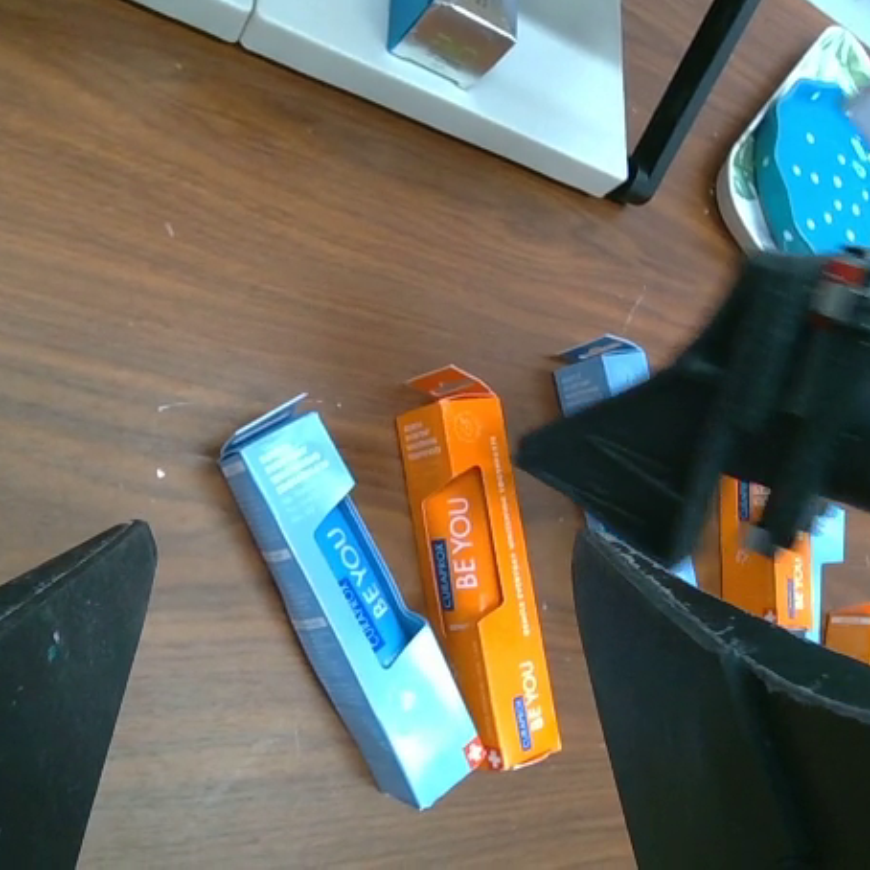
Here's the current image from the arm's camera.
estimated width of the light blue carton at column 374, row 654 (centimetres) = 4.5
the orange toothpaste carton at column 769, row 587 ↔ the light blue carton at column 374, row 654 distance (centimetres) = 25.8
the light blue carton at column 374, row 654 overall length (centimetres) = 16.6
